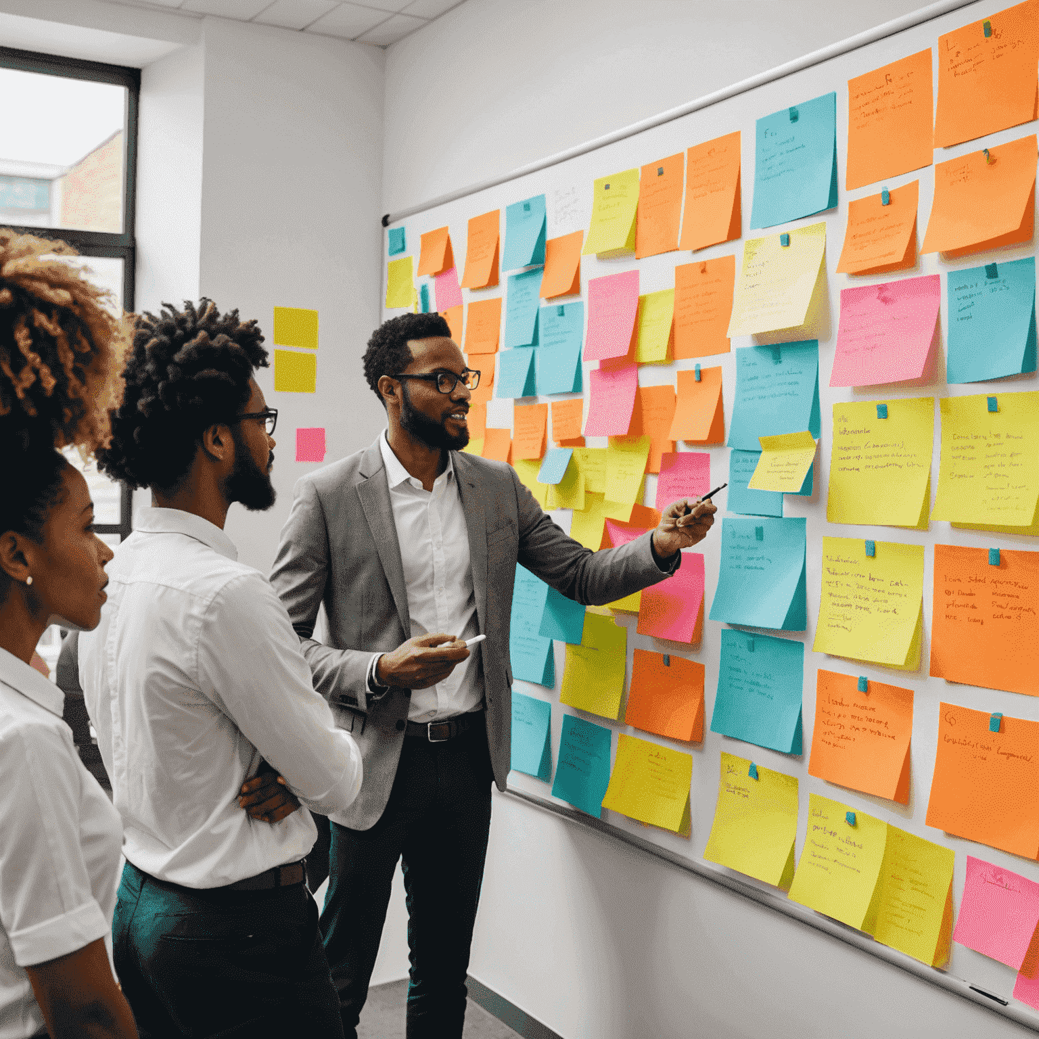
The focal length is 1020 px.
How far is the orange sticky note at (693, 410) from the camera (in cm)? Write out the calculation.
Edge pixels: (702, 369), (701, 444)
Physical size ≈ 14.5 cm
Size in the image = √((702 - 701)² + (444 - 369)²) = 75 px
Distance = focal length × physical size / size in the image = 1020 × 14.5 / 75 = 197.2 cm
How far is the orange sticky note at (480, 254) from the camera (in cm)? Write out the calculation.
Edge pixels: (481, 214), (479, 287)
Physical size ≈ 18.7 cm
Size in the image = √((481 - 479)² + (287 - 214)²) = 73 px
Distance = focal length × physical size / size in the image = 1020 × 18.7 / 73 = 261.3 cm
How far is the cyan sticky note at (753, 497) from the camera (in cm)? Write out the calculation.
Edge pixels: (755, 451), (755, 515)
Physical size ≈ 11.8 cm
Size in the image = 515 - 451 = 64 px
Distance = focal length × physical size / size in the image = 1020 × 11.8 / 64 = 188.1 cm
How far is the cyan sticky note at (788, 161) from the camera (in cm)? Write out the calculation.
Edge pixels: (834, 92), (752, 229)
Physical size ≈ 27.7 cm
Size in the image = √((834 - 752)² + (229 - 92)²) = 160 px
Distance = focal length × physical size / size in the image = 1020 × 27.7 / 160 = 176.6 cm
